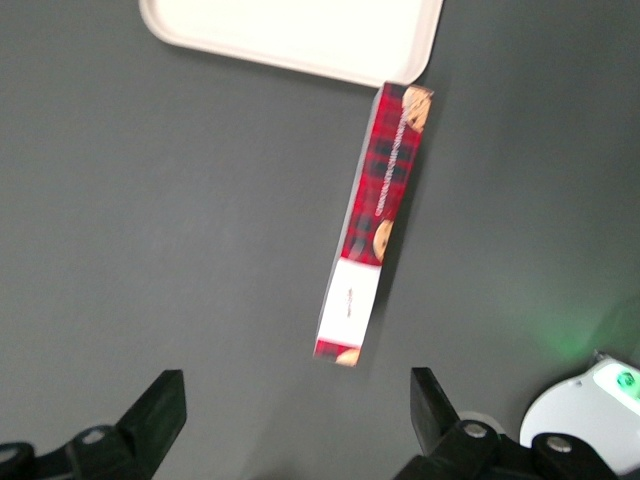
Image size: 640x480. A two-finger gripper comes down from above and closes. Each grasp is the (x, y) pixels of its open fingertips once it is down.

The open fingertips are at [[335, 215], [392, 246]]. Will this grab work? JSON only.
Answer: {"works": true}

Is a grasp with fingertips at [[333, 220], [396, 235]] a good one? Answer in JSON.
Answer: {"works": true}

